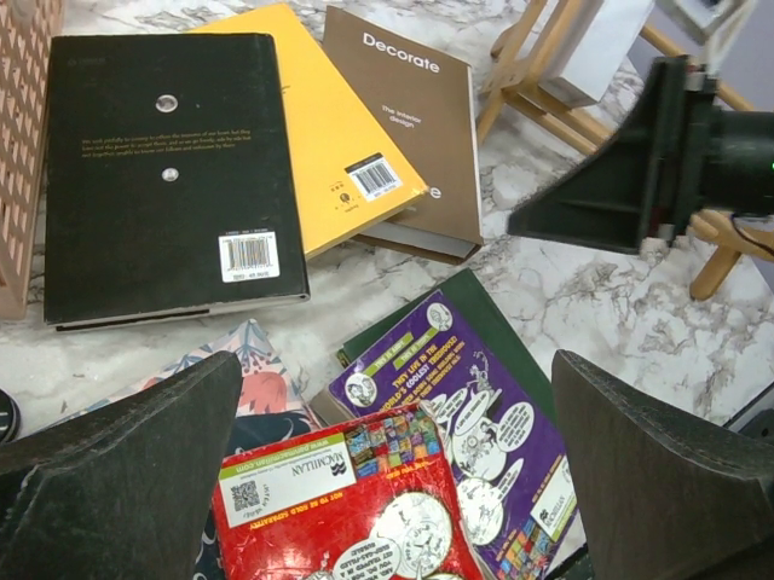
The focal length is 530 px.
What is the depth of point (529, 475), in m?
0.38
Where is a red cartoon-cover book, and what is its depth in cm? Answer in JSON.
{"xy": [334, 502], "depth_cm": 27.6}
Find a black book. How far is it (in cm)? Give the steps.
Pixel: (174, 226)
Endpoints: (46, 183), (291, 178)
Size in the image = sqrt((291 - 46)**2 + (183 - 178)**2) = 245 px
True size ~ 15.1 cm
Depth = focal length * true size / size in the image = 530 * 15.1 / 245 = 32.7 cm
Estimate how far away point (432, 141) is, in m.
0.47
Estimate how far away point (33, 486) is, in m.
0.07
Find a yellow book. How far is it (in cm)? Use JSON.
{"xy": [359, 184], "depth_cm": 38.8}
